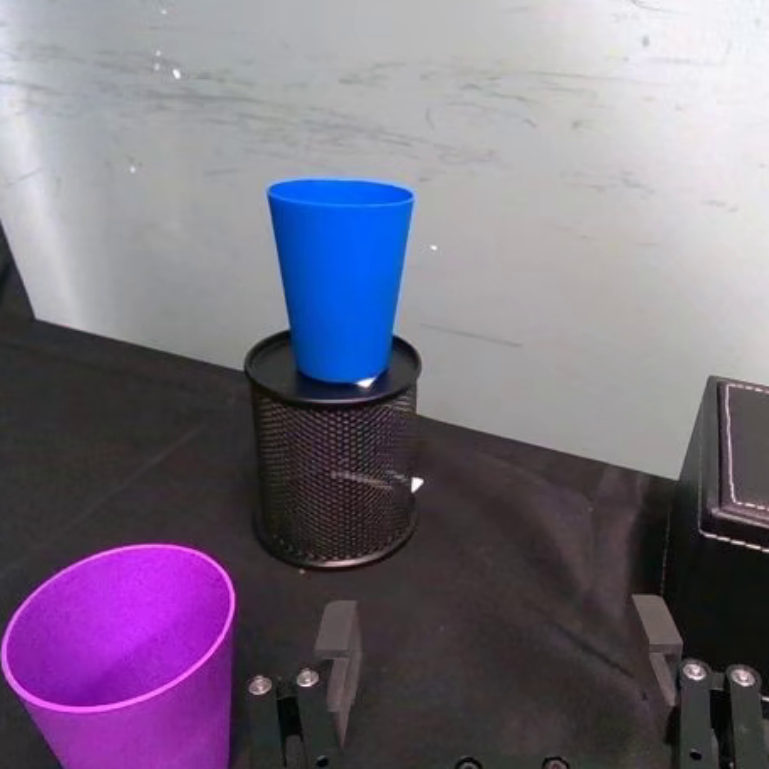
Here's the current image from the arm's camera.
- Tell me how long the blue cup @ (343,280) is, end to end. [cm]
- Approx. 9.8 cm
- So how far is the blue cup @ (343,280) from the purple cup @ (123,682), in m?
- Approx. 0.173 m
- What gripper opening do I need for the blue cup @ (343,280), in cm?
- Approx. 5.1 cm
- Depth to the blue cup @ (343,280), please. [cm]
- Approx. 27.5 cm
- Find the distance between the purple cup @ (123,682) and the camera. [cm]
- Approx. 23.8 cm
